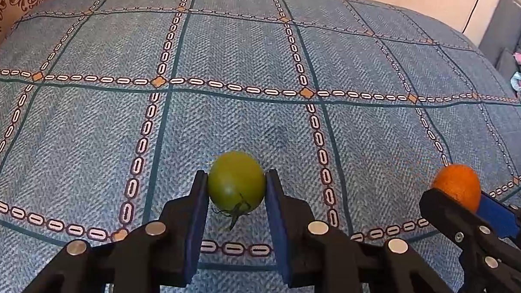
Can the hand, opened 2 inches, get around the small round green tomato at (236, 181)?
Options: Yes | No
Yes
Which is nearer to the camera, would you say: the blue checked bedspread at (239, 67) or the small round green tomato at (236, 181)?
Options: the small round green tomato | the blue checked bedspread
the small round green tomato
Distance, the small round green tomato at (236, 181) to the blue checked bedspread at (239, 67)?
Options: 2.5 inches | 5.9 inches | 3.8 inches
5.9 inches
